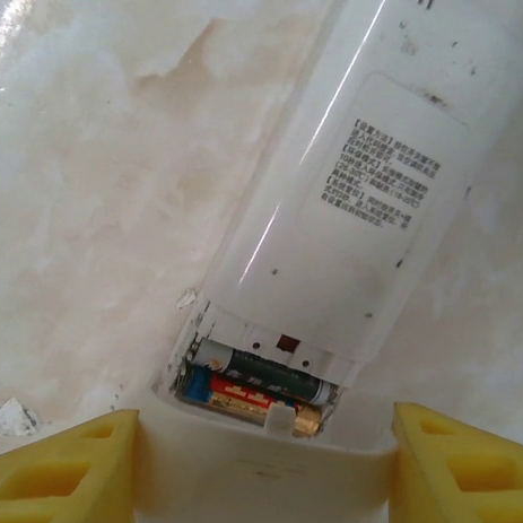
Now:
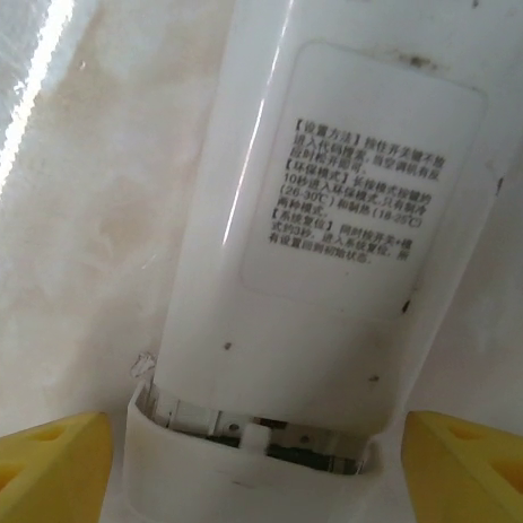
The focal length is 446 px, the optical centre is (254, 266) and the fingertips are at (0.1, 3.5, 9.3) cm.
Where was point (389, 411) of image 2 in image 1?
[374, 342]
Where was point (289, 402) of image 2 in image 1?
[308, 323]
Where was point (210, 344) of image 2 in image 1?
[262, 269]
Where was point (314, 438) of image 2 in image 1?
[313, 363]
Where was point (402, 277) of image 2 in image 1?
[401, 241]
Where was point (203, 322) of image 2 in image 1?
[260, 252]
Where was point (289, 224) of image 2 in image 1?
[336, 189]
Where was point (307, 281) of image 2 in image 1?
[340, 232]
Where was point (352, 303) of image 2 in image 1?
[366, 254]
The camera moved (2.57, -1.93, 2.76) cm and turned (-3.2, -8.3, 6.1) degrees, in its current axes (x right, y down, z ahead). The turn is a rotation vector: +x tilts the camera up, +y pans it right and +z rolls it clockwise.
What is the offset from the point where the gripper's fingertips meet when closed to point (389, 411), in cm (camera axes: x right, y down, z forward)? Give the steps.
Same point in image 1: (374, 342)
Lens distortion: small
With the camera's turn undone = (374, 342) rotated by (3.2, 8.3, -6.1) degrees = (452, 303)
Parallax in y = 303 - 411 = -108 px
Pixels from centre = 303 - 266 = 37 px
Depth = (focal length * move down - pixels from centre * move ahead) / parallax = (446 * (-1.93) - 37 * 2.76) / (-108) = (-860.78 - 102.12) / (-108) = -962.9 / (-108) = 8.9 cm
Right of the camera = (x - centre x) * depth / focal length = (389 - 254) * 8.9 / 446 = 2.7 cm
Down from the camera = (y - centre y) * depth / focal length = (411 - 266) * 8.9 / 446 = 2.9 cm
From the fingertips = (right, down, depth) - fingertips = (2.7, 2.9, 8.9) - (0.1, 3.5, 9.3) = (2.6, -0.6, -0.4) cm
If I closed now, would that point be between the fingertips? maybe
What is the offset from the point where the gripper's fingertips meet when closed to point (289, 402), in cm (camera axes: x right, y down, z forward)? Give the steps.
Same point in image 1: (308, 323)
Lens distortion: small
With the camera's turn undone = (308, 323) rotated by (3.2, 8.3, -6.1) degrees = (379, 289)
Parallax in y = 289 - 402 = -113 px
Pixels from centre = 289 - 266 = 23 px
Depth = (focal length * move down - pixels from centre * move ahead) / parallax = (446 * (-1.93) - 23 * 2.76) / (-113) = (-860.78 - 63.48) / (-113) = -924.26 / (-113) = 8.2 cm
Right of the camera = (x - centre x) * depth / focal length = (289 - 254) * 8.2 / 446 = 0.6 cm
Down from the camera = (y - centre y) * depth / focal length = (402 - 266) * 8.2 / 446 = 2.5 cm
From the fingertips = (right, down, depth) - fingertips = (0.6, 2.5, 8.2) - (0.1, 3.5, 9.3) = (0.5, -1.0, -1.1) cm
If I closed now, would that point be between the fingertips? maybe
